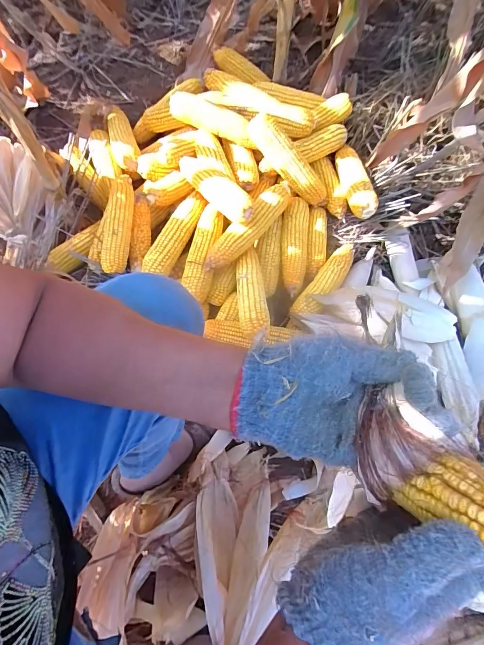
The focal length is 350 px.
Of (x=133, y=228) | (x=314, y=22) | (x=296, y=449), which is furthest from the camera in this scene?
(x=314, y=22)

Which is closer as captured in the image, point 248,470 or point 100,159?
point 248,470

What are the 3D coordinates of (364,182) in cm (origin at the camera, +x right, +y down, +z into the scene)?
(26.2, -29.9, 74.9)

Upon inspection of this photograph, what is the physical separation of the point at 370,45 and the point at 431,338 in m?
0.957

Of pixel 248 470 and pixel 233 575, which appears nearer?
pixel 233 575

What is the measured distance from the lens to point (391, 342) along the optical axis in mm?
288

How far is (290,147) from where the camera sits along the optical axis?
2.346ft

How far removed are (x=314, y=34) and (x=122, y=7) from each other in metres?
0.557

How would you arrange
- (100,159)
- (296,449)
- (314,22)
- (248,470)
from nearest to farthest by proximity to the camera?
1. (296,449)
2. (248,470)
3. (100,159)
4. (314,22)

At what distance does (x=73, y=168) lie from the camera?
813 mm

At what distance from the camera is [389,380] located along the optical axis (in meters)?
0.255

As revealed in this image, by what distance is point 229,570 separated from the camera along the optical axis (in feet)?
1.801

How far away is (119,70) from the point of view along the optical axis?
98.7cm

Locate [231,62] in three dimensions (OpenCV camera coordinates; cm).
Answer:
(-2.7, -66.2, 89.0)

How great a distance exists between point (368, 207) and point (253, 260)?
266 millimetres

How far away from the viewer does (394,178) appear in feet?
2.508

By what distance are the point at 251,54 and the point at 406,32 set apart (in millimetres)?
446

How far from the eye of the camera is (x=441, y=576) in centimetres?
19.0

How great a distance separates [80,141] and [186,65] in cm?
37.6

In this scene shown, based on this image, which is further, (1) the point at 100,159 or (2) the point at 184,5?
(2) the point at 184,5

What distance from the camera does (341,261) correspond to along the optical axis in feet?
2.428

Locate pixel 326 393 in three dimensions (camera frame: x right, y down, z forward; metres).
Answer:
(0.060, 0.050, 0.248)

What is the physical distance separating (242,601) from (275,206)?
0.683 m
